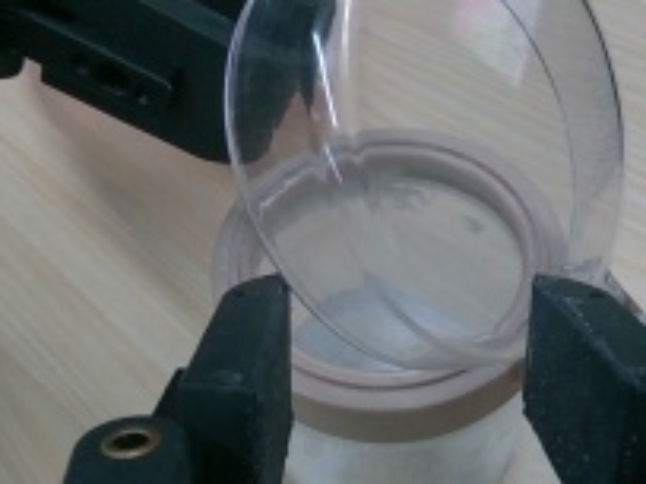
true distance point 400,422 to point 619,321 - 7 cm
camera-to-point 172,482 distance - 6 cm
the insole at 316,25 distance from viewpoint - insole not visible
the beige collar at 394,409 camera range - 14 cm
